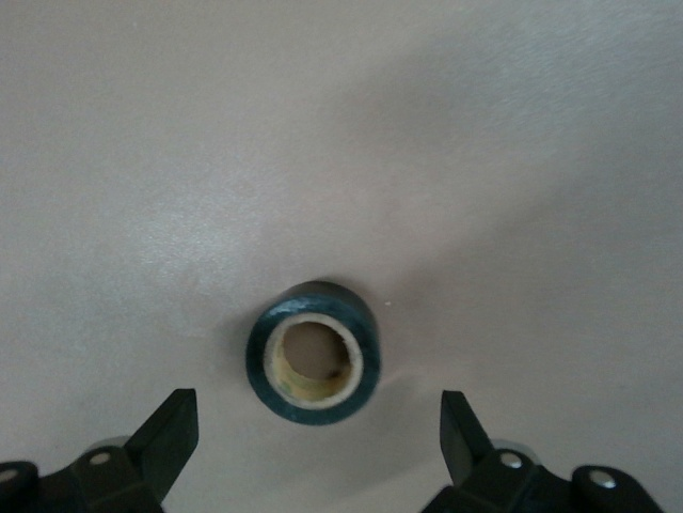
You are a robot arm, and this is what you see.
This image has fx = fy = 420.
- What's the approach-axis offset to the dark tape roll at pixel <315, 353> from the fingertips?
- 6 millimeters more.
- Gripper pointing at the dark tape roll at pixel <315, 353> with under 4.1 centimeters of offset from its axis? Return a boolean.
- True
